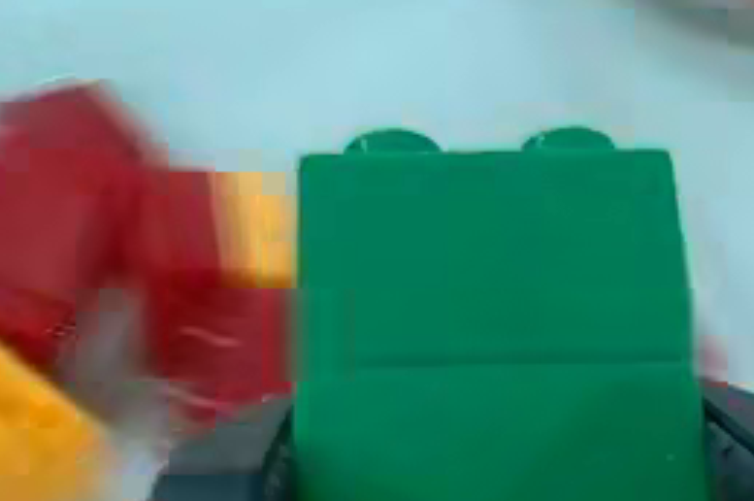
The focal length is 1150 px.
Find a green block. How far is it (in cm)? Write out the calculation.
Pixel: (496, 400)
Opposite edges: (295, 399), (697, 388)
Span in pixels = sqrt((697 - 295)^2 + (399 - 388)^2) = 402 px
Physical span ≈ 3.1 cm
Distance from the camera = focal length * physical span / span in pixels = 1150 * 3.1 / 402 = 8.9 cm
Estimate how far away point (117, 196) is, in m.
0.227
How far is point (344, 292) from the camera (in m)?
0.092
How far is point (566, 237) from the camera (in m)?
0.094
